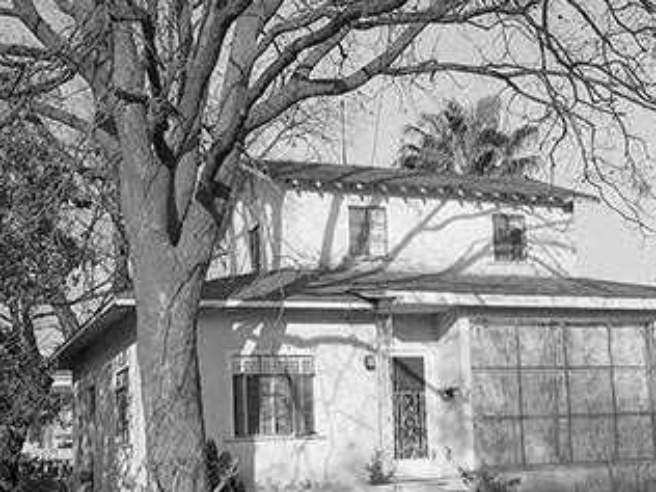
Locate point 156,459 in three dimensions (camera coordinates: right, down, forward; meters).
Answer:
(-1.89, 2.37, 12.79)

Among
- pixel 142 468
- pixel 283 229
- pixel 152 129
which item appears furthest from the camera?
pixel 283 229

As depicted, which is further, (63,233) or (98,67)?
(63,233)

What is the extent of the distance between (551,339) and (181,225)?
808 cm

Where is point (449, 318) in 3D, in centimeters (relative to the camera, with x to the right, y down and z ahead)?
(203, 122, 1906)

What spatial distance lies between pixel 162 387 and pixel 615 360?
31.1ft

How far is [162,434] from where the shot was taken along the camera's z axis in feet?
42.2

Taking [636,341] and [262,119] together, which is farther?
[636,341]

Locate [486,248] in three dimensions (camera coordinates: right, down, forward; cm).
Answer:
(312, 4, 2233)

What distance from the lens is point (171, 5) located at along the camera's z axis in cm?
1445

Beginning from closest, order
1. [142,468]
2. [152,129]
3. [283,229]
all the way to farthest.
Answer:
[152,129], [142,468], [283,229]

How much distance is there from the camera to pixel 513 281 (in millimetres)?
21208

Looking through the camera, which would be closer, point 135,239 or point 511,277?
point 135,239

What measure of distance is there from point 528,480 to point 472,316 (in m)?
2.87

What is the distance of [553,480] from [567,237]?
6109mm

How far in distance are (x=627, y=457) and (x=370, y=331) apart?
16.6 ft

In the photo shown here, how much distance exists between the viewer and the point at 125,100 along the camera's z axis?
12411 millimetres

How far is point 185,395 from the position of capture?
42.9 feet

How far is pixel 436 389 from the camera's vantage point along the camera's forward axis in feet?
63.1

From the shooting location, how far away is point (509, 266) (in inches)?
875

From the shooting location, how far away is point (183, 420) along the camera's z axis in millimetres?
12944

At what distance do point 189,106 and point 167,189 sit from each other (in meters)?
1.03

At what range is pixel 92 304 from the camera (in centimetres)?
3007
